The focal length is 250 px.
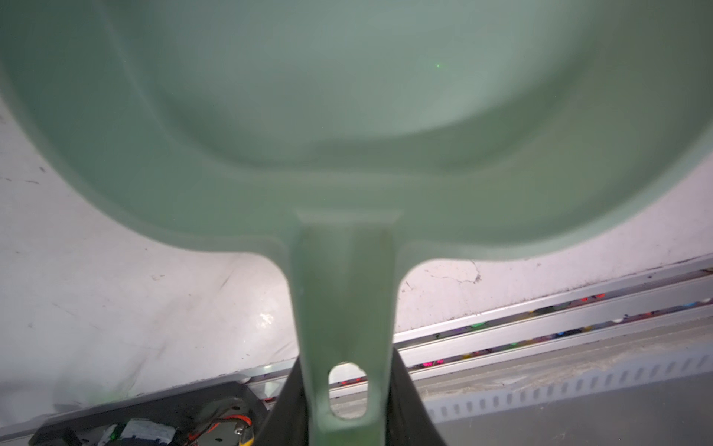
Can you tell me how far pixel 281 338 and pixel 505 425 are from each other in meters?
0.231

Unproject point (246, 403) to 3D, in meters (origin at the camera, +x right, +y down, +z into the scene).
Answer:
(-0.077, 0.128, 0.186)

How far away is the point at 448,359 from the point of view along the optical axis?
0.187 meters

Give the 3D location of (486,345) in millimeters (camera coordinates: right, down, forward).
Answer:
(97, 84, 178)

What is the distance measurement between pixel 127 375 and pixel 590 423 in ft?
1.305

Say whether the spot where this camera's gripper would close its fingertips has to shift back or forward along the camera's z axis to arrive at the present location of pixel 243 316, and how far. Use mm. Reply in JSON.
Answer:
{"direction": "forward", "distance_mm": 55}

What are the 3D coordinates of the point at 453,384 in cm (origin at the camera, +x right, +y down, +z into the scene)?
(8.0, 12.0, 19.6)

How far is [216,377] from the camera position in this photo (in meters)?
0.184

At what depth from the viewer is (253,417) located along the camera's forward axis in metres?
0.190

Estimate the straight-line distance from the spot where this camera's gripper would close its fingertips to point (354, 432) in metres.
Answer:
0.035

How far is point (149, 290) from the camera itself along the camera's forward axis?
0.137 meters

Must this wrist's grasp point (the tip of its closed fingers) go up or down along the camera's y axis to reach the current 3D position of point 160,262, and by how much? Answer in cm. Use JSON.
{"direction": "up", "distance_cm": 3.0}

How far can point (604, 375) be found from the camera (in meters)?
0.196

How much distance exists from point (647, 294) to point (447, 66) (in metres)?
0.201

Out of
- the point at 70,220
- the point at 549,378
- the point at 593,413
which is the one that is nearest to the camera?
the point at 70,220

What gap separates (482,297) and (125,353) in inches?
9.03

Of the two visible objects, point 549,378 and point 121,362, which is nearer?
point 121,362

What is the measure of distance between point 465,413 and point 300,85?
271 mm

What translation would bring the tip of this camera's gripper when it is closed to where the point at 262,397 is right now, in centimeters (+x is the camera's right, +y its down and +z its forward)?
(-6.9, 8.1, 10.4)

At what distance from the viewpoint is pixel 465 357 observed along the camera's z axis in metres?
0.186

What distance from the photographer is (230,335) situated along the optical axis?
158mm

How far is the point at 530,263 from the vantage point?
0.136 m

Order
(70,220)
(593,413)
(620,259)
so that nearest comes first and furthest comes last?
(70,220), (620,259), (593,413)

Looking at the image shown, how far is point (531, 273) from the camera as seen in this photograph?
14.0cm

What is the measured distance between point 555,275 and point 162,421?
29.1 cm

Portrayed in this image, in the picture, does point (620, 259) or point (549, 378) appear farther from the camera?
point (549, 378)
